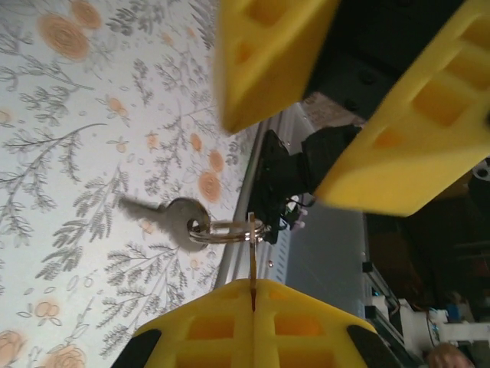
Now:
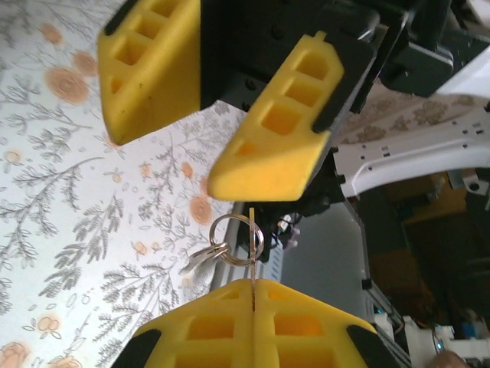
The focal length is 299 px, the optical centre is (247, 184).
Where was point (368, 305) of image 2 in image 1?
[367, 287]
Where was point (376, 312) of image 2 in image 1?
[374, 294]
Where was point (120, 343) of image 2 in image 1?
[126, 329]
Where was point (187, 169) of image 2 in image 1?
[196, 142]
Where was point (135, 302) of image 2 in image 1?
[141, 285]
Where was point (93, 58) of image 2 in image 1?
[95, 8]
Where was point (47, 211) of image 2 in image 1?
[43, 182]
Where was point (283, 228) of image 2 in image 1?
[290, 209]
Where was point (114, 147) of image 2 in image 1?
[118, 113]
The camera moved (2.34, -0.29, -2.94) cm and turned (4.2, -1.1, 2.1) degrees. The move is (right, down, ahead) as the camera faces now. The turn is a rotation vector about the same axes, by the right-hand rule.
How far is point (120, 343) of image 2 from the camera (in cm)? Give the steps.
Same point in image 1: (126, 329)
Lens distortion: small
With the camera's turn undone = (126, 329) rotated by (-4.2, 1.1, -2.1) degrees = (134, 360)
Parallax in y = 360 - 343 = 17 px
Pixels from centre = 360 - 184 = 176 px
Depth = (focal length * move down - pixels from centre * move ahead) / parallax = (299 * (-0.29) - 176 * (-2.94)) / 17 = (-86.71 - (-517.44)) / 17 = 430.73 / 17 = 25.3 cm
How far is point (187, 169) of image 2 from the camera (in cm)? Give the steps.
Same point in image 1: (196, 142)
Lens distortion: small
With the camera's turn undone = (196, 142) rotated by (-4.2, 1.1, -2.1) degrees = (201, 166)
Parallax in x = 201 - 187 = 14 px
Pixels from centre = 201 - 247 = -46 px
Depth = (focal length * move right - pixels from centre * move ahead) / parallax = (299 * 2.34 - (-46) * (-2.94)) / 14 = (699.66 - 135.24) / 14 = 564.42 / 14 = 40.3 cm
